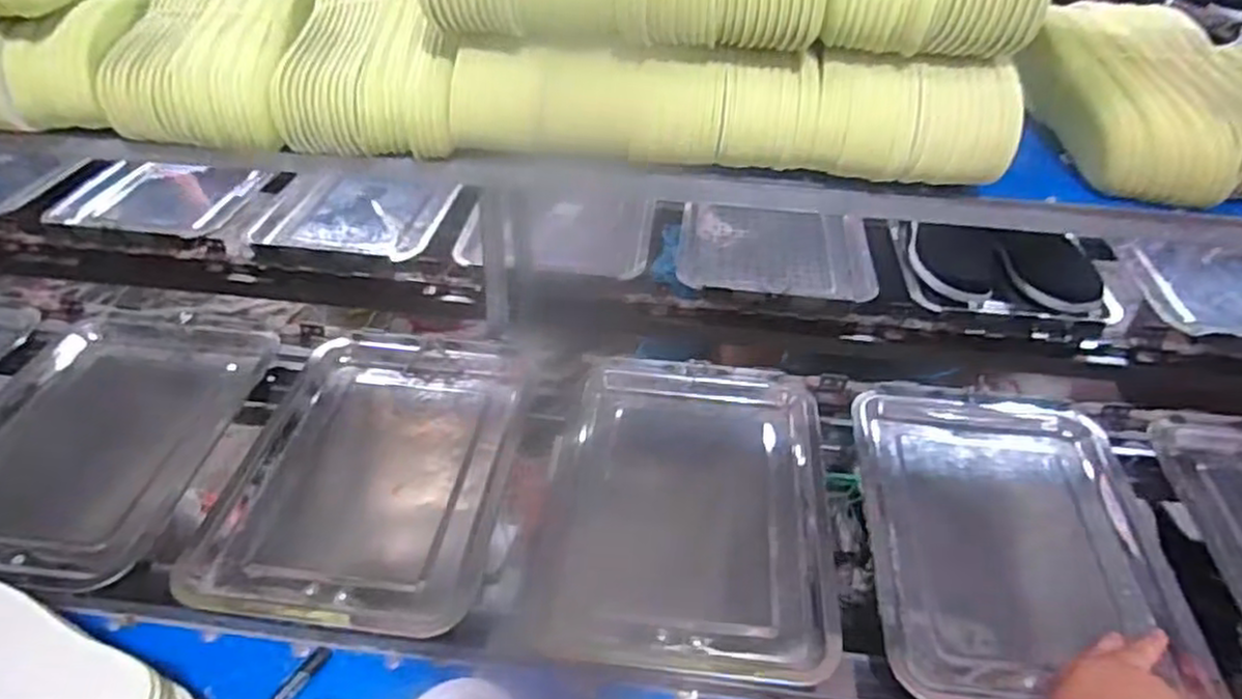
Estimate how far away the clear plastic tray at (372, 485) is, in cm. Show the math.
Edge pixels: (174, 564), (488, 561)
Actual span ≈ 32.6 cm
Span in the image = √((488 - 174)² + (564 - 561)²) = 314 px
Focal length ≈ 760 px
Distance = focal length · actual span / span in the image = 760 · 32.6 / 314 = 78.9 cm
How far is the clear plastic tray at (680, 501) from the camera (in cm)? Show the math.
Edge pixels: (682, 362), (682, 673)
Actual span ≈ 31.4 cm
Span in the image = 673 - 362 = 311 px
Distance = focal length · actual span / span in the image = 760 · 31.4 / 311 = 76.7 cm
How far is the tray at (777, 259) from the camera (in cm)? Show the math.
Edge pixels: (678, 244), (873, 260)
Actual span ≈ 28.5 cm
Span in the image = √((873 - 678)² + (260 - 244)²) = 196 px
Distance = focal length · actual span / span in the image = 760 · 28.5 / 196 = 110.5 cm
